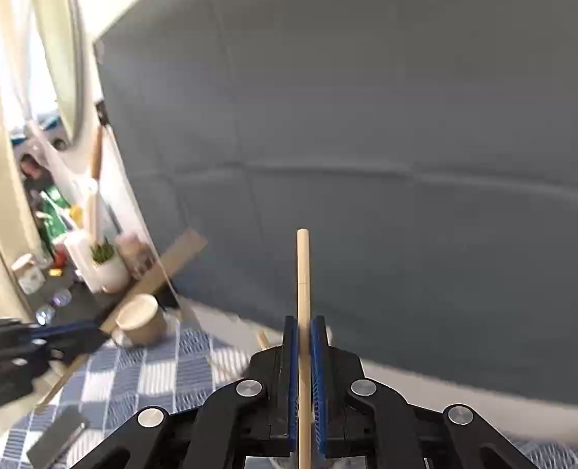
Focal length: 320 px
Of the spot at <364, 66> and the spot at <226, 216>, the lower depth value goes to the spot at <364, 66>.
Depth-wise, the spot at <65, 84> exceeds the spot at <353, 404> by 72 cm.
When the spot at <450, 396> and the spot at <354, 447> are compared by camera distance, the farther is the spot at <450, 396>.
Looking through the camera, the spot at <477, 48> is about 19 cm away.
The distance separating the spot at <477, 48> and the spot at <226, 216> is roughly 39 cm.
